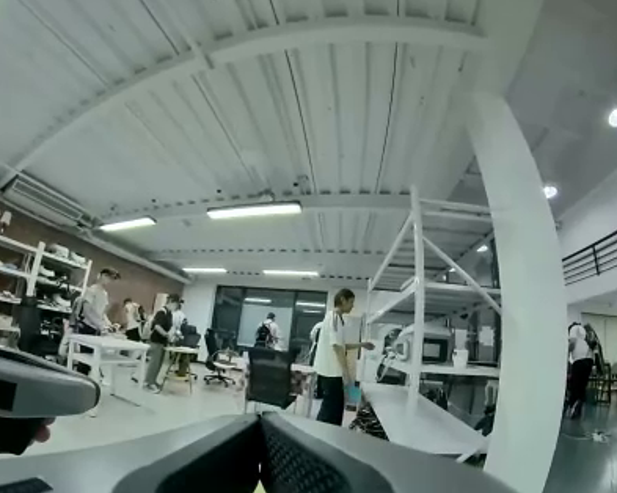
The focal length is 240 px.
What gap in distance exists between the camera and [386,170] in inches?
102.16

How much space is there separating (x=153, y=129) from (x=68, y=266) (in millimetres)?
3181

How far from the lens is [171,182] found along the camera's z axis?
2.855 m

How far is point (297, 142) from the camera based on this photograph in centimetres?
231.7

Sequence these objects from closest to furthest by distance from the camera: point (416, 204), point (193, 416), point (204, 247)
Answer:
1. point (416, 204)
2. point (193, 416)
3. point (204, 247)

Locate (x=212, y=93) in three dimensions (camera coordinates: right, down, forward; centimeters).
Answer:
(-72.7, -130.4, 176.7)

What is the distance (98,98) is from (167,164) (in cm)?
110.6

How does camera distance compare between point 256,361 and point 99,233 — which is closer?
point 256,361

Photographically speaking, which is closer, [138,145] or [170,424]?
[170,424]

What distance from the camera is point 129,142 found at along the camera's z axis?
2118 mm

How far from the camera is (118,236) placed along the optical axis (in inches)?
162.01

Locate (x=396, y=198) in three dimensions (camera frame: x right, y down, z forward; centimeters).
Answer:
(106.5, -59.3, 292.5)

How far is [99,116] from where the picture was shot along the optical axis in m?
1.523

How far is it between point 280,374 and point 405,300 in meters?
1.460

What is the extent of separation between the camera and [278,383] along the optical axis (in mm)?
2114

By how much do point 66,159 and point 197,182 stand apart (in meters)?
1.795

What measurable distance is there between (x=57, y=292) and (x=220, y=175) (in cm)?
360.2

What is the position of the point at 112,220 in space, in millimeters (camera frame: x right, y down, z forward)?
(-3495, -635, 3476)

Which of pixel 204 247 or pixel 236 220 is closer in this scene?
pixel 236 220

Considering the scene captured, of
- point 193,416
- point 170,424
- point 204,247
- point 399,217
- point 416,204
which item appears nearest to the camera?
point 416,204

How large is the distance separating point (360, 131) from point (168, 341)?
3721mm

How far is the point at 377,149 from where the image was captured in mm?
2340

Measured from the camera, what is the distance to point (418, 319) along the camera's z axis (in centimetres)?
110.5
